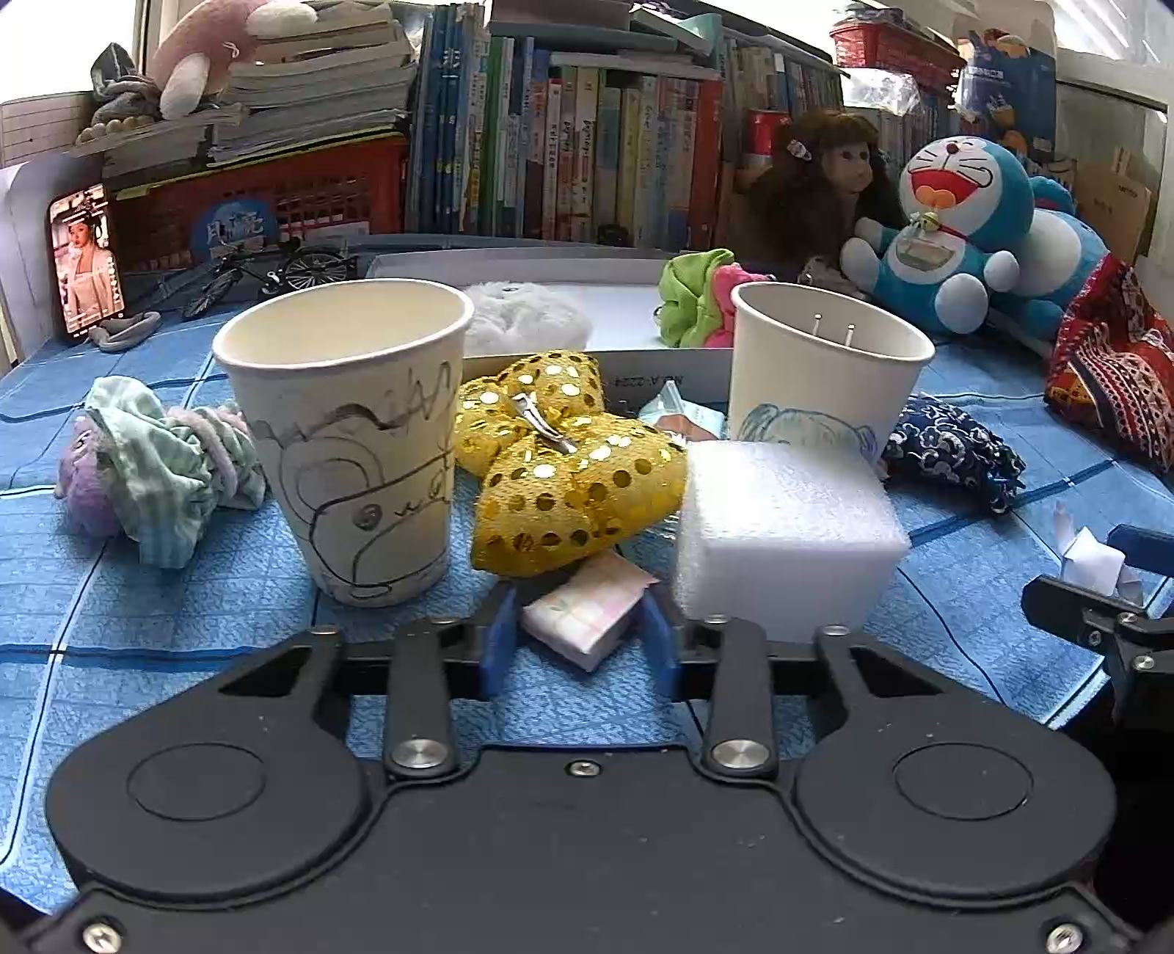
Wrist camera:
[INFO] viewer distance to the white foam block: 13 centimeters
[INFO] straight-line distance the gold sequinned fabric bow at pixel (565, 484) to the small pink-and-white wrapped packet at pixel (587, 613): 4 centimeters
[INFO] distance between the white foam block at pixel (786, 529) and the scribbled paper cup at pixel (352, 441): 11 centimeters
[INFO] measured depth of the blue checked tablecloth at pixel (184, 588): 16 centimeters
